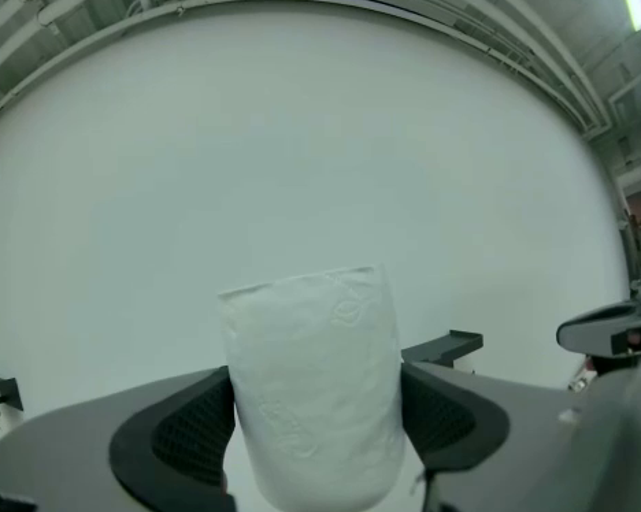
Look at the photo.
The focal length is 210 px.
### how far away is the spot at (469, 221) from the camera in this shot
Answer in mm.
~463 millimeters

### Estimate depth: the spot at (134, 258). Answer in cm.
~31.4 centimeters

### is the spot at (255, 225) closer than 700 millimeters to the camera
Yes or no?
Yes

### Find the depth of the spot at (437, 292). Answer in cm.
~40.4 centimeters

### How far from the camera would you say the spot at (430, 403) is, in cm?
~7.8 centimeters

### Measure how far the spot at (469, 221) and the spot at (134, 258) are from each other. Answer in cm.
~75.3 centimeters

